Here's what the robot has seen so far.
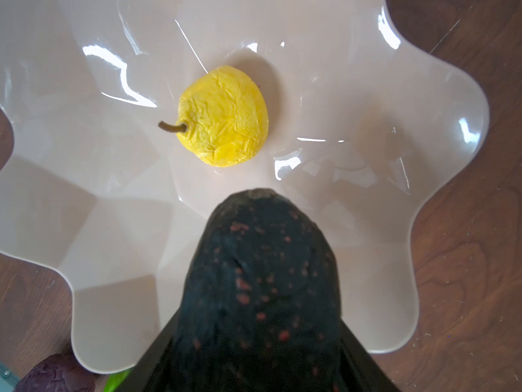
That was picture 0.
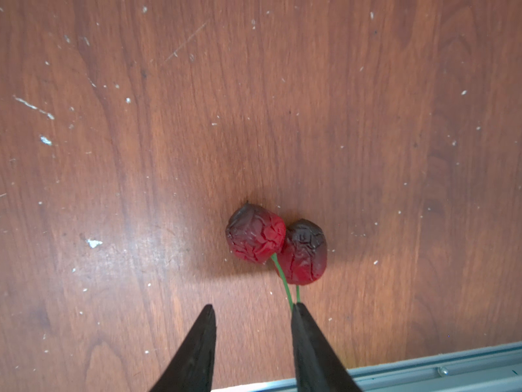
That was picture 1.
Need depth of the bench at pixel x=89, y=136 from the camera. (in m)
Around 0.115 meters.
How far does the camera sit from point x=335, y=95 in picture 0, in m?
Close to 0.129 meters.
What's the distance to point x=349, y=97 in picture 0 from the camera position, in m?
That's 0.125 meters.
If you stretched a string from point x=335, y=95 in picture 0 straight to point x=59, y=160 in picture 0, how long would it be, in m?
About 0.178 meters apart.
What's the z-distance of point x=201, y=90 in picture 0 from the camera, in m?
Maybe 0.109 meters.
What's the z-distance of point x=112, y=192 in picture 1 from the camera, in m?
Around 0.121 meters.
